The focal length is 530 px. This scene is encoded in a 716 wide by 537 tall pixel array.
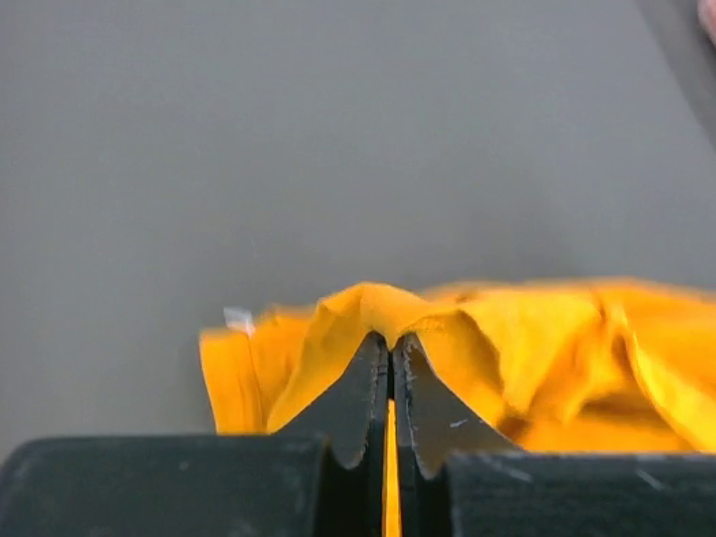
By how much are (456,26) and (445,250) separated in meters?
0.226

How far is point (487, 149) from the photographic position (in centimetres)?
43.0

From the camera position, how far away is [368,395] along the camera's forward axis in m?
0.096

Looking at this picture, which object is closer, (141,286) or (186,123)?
(141,286)

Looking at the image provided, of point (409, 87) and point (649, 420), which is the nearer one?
point (649, 420)

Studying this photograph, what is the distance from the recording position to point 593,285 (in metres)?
0.395

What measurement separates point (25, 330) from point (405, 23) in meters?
0.379

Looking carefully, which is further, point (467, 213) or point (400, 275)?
point (467, 213)

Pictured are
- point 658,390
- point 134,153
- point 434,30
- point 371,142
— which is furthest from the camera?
point 434,30

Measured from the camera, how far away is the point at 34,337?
32.6cm

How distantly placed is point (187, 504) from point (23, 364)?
13.54 inches

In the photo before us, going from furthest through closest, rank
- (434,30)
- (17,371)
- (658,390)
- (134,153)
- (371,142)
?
(434,30)
(371,142)
(134,153)
(17,371)
(658,390)

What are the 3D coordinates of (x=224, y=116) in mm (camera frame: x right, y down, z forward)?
(-100, -114, 406)

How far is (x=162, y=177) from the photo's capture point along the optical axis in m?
0.379

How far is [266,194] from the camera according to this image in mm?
385

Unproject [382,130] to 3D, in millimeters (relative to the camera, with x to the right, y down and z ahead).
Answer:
(20, -109, 422)

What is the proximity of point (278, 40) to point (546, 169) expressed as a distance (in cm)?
24.4

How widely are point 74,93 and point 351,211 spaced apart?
21.8 centimetres

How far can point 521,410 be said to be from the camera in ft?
0.912

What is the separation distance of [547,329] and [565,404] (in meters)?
0.045

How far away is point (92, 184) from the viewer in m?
0.369

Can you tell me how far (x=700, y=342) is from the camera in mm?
286

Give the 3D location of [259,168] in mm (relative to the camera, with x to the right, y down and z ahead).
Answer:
(-71, -73, 393)
